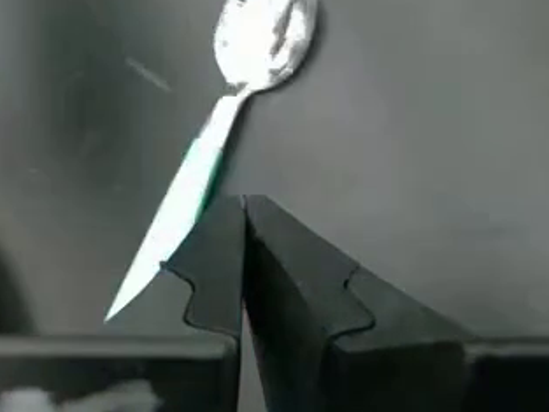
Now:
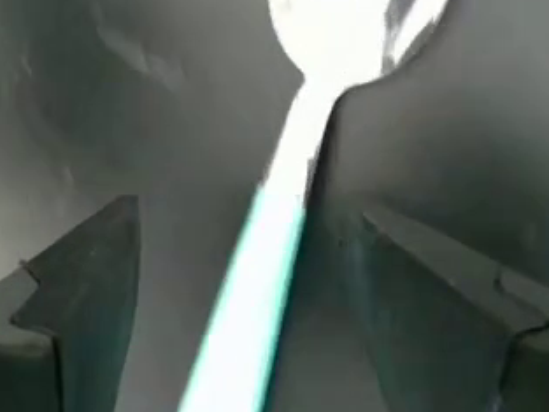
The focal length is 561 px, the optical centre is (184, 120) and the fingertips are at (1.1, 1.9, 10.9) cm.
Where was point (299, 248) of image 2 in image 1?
[214, 177]
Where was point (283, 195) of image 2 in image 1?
[209, 147]
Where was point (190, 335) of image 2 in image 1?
[142, 223]
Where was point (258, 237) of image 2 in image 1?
[191, 165]
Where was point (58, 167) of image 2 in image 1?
[83, 133]
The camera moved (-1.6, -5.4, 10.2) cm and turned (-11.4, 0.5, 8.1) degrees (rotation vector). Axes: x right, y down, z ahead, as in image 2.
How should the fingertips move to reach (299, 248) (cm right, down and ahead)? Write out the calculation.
In image 1: (214, 177)
Lens distortion: small
Without the rotation = (214, 177) rotated by (11.4, -0.5, -8.1) degrees = (209, 61)
Shift in y = 61 − 248 = -187 px
Pixels from centre = 61 − 120 = -59 px
Depth = (focal length × move down − pixels from centre × move ahead) ÷ shift = (561 × (-5.4) − (-59) × 10.2) ÷ (-187) = (-3029.4 − (-601.8)) ÷ (-187) = -2427.6 ÷ (-187) = 13.0 cm
Right of the camera = (x − centre x) × depth ÷ focal length = (299 − 184) × 13.0 ÷ 561 = 2.7 cm
Down from the camera = (y − centre y) × depth ÷ focal length = (248 − 120) × 13.0 ÷ 561 = 3.0 cm
Offset = (right, down, depth) − fingertips = (2.7, 3.0, 13.0) − (1.1, 1.9, 10.9) = (1.6, 1.1, 2.1) cm
Is that point where the fingertips would close? no
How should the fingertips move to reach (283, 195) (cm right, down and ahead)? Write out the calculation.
In image 1: (209, 147)
Lens distortion: small
Without the rotation = (209, 147) rotated by (11.4, -0.5, -8.1) degrees = (200, 32)
Shift in y = 32 − 195 = -163 px
Pixels from centre = 32 − 120 = -88 px
Depth = (focal length × move down − pixels from centre × move ahead) ÷ shift = (561 × (-5.4) − (-88) × 10.2) ÷ (-163) = (-3029.4 − (-897.6)) ÷ (-163) = -2131.8 ÷ (-163) = 13.1 cm
Right of the camera = (x − centre x) × depth ÷ focal length = (283 − 184) × 13.1 ÷ 561 = 2.3 cm
Down from the camera = (y − centre y) × depth ÷ focal length = (195 − 120) × 13.1 ÷ 561 = 1.8 cm
Offset = (right, down, depth) − fingertips = (2.3, 1.8, 13.1) − (1.1, 1.9, 10.9) = (1.2, -0.1, 2.2) cm
Is that point where the fingertips would close? no
